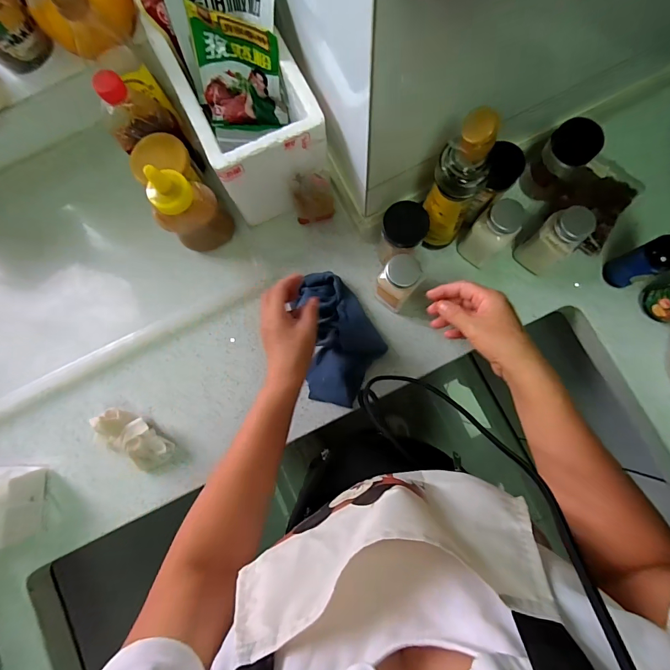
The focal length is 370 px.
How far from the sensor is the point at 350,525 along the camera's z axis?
263 mm

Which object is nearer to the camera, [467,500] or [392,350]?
[467,500]

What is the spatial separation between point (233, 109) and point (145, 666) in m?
0.602

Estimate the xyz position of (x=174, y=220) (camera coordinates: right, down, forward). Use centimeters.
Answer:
(-20.6, -14.8, 48.2)

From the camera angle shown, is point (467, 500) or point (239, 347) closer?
point (467, 500)

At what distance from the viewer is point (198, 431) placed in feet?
1.835

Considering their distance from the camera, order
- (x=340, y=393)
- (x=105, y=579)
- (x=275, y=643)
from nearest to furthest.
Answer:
(x=275, y=643)
(x=340, y=393)
(x=105, y=579)

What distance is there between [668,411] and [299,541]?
0.561 m

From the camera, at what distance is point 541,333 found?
29.25 inches

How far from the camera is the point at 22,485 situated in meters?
0.523

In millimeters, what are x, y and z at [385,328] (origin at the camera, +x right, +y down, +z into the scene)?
(77, -10, 565)

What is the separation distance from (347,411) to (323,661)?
1.183 feet

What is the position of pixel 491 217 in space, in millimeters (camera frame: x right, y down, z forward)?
(195, -146, 465)

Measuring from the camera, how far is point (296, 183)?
51.5 cm

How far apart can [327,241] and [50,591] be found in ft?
2.253

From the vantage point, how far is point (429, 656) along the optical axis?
0.197 m

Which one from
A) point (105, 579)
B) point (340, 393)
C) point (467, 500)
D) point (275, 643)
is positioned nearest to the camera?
point (275, 643)

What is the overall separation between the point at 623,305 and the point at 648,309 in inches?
1.18

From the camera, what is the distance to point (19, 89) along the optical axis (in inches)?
21.35

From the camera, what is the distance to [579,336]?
585 millimetres

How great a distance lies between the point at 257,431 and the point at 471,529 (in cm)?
21.6

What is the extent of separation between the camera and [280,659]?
0.200 metres
